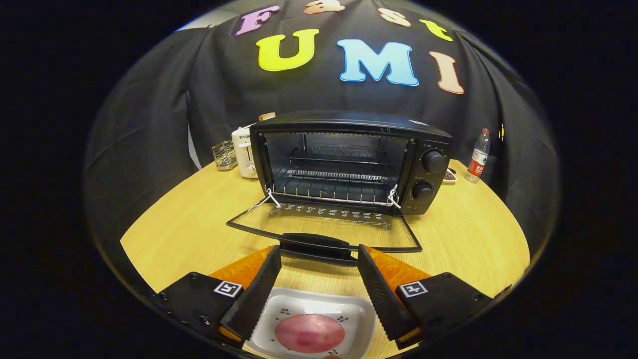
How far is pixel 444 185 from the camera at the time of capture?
1.236 ft

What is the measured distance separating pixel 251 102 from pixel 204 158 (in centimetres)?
47.4

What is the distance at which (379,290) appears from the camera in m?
0.077

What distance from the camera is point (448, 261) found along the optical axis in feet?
0.616

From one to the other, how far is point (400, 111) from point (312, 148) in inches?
17.91

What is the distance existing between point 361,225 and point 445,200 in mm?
242

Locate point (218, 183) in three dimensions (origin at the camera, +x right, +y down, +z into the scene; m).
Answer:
(-0.340, -0.008, 0.452)

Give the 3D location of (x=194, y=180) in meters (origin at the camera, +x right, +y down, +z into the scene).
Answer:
(-0.494, -0.023, 0.486)

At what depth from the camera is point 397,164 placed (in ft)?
0.914

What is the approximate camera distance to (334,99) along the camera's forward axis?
23.62 inches

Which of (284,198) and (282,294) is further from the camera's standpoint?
(284,198)

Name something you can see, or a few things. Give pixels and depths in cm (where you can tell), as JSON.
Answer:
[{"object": "wooden table", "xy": [190, 224], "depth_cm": 28.2}, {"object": "white dish", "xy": [361, 319]}, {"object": "oven", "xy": [349, 159]}]

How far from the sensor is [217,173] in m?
0.519

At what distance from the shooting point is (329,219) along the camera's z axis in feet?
0.980

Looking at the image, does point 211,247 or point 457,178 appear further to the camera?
point 457,178

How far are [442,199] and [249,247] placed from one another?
44.1 centimetres

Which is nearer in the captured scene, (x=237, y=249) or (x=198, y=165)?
(x=237, y=249)

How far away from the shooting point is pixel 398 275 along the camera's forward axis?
0.083m
